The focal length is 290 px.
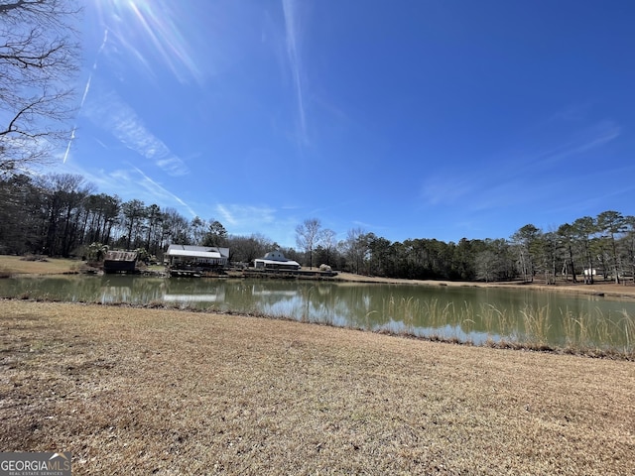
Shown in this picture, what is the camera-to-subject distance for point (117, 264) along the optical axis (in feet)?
93.1

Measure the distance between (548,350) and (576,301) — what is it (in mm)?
19227

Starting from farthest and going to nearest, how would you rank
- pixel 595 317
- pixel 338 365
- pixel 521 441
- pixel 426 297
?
pixel 426 297, pixel 595 317, pixel 338 365, pixel 521 441

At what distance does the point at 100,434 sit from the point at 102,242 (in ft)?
174

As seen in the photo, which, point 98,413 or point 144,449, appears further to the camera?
point 98,413

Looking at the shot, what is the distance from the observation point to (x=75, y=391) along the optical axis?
2629 mm

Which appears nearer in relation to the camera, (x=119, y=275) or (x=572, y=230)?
(x=119, y=275)

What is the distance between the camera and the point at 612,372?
171 inches

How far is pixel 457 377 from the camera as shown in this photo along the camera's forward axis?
12.1 feet

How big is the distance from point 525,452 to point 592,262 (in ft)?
169

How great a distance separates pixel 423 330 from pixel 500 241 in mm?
52031

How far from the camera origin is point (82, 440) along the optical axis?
1911 millimetres

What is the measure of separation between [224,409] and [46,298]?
948 cm

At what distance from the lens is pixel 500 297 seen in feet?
76.4

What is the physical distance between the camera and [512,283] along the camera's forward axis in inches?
1668

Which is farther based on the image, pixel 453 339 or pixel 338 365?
pixel 453 339

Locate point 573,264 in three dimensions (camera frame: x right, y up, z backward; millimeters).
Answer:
(36287, -3720, -40531)

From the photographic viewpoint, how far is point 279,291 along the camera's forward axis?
79.9 feet

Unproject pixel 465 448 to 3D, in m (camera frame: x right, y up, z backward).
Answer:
(1.07, -1.53, -2.08)

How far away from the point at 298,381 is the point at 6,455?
2.27 m

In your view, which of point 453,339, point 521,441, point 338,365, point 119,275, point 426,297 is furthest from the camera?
point 119,275

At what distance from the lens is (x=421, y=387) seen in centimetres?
325

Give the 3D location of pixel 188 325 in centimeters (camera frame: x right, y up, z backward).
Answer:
(-268, -182, -594)
